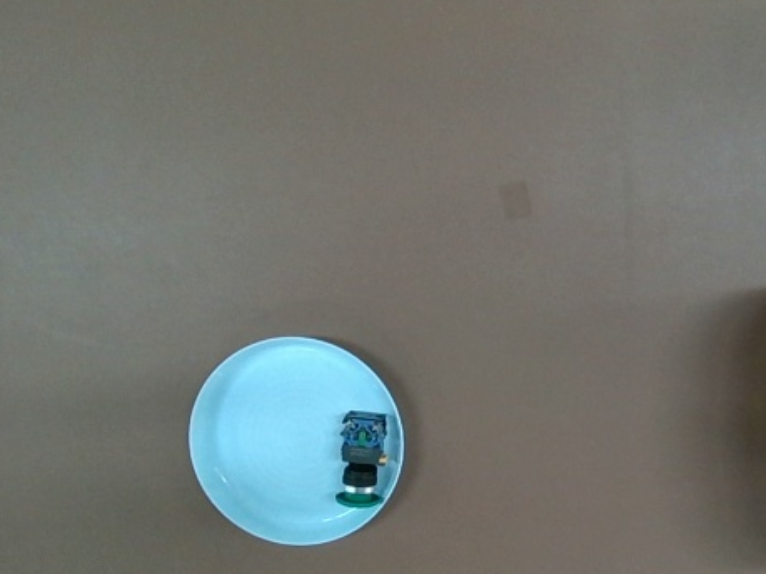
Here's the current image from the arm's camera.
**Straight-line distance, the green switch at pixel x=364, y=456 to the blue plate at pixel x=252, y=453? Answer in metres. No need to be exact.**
about 0.11 m

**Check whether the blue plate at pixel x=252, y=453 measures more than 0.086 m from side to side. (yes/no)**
yes

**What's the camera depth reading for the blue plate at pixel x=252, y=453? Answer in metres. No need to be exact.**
about 0.57 m

